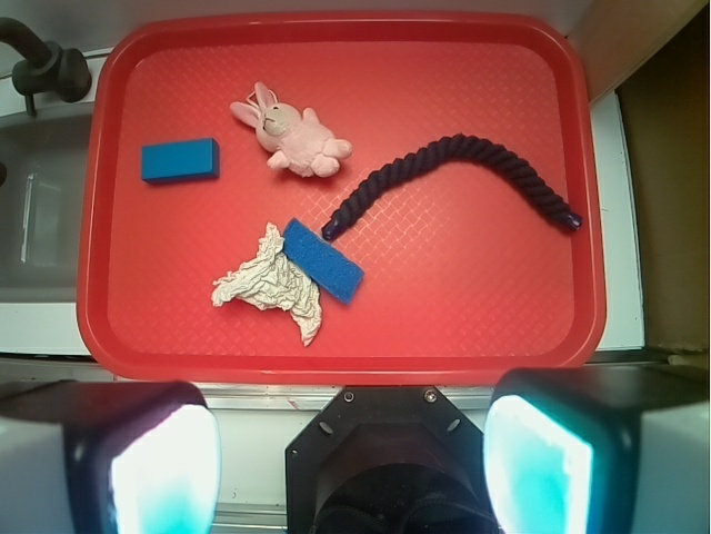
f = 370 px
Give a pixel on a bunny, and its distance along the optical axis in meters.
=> (291, 135), 0.28m
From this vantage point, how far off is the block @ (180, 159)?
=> ~0.30m
